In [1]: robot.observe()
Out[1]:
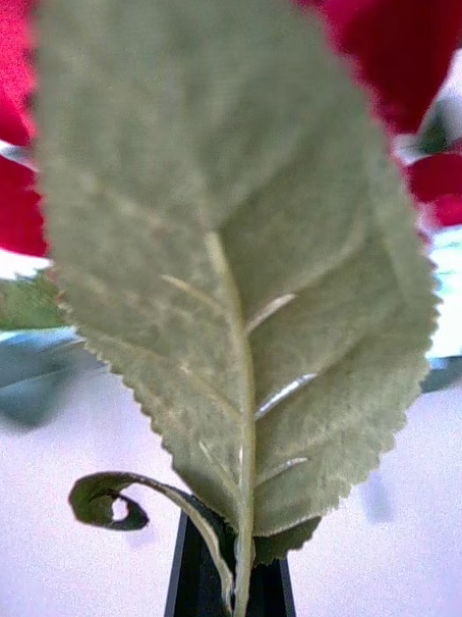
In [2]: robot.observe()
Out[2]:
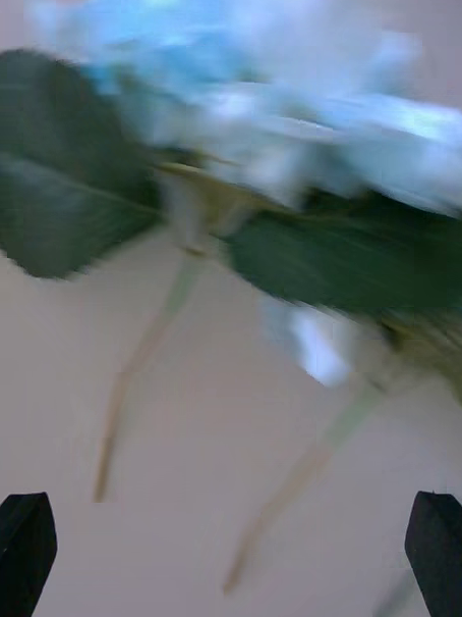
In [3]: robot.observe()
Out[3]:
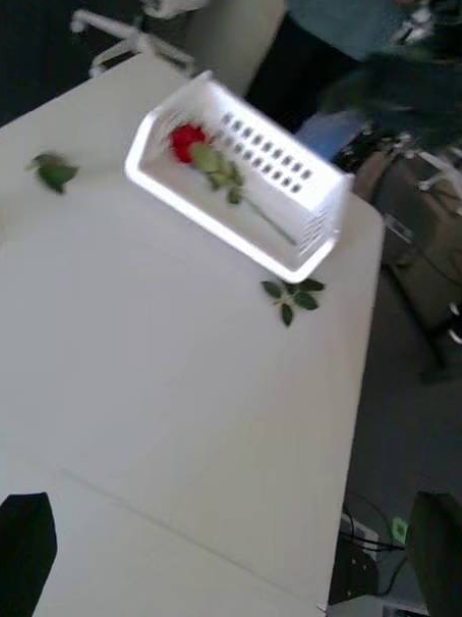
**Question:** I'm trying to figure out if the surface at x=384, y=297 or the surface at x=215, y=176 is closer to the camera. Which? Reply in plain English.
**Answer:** It looks like the surface at x=215, y=176 is nearer.

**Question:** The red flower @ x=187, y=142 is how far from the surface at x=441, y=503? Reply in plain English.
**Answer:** About 29.4 inches, straight-line.

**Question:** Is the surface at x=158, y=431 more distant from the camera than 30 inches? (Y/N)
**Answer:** N.

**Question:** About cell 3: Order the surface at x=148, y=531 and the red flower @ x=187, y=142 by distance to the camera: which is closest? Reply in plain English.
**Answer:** Looks like the surface at x=148, y=531.

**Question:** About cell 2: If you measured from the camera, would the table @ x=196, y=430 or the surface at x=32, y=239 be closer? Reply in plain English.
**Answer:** Should be the surface at x=32, y=239.

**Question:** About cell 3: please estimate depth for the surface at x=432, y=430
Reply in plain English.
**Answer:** 73.2 inches.

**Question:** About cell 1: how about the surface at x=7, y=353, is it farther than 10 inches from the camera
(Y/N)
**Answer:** Y.

